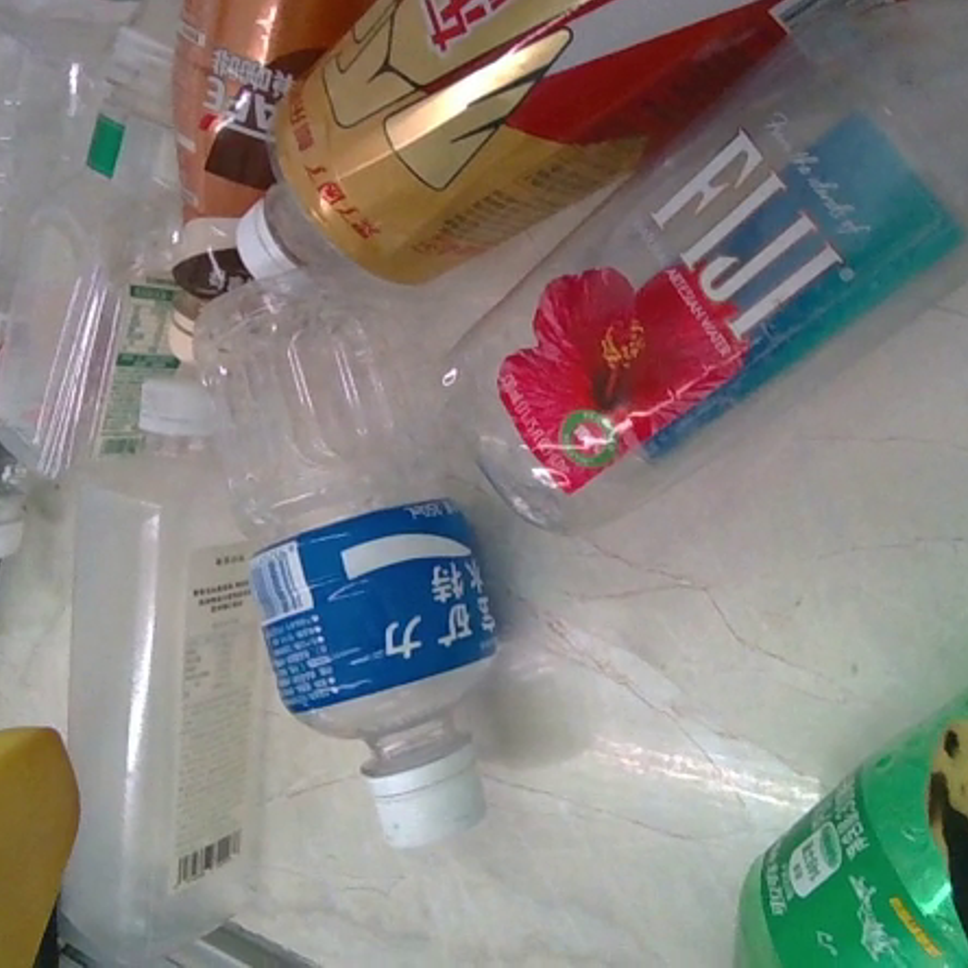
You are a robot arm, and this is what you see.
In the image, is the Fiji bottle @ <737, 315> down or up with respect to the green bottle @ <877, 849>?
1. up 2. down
1. up
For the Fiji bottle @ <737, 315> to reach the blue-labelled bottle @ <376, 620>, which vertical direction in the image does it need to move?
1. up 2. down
2. down
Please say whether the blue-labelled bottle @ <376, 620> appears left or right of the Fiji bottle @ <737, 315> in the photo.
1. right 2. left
2. left
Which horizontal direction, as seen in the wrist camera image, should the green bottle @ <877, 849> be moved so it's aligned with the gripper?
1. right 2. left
2. left
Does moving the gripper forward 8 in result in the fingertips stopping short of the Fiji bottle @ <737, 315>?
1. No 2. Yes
1. No
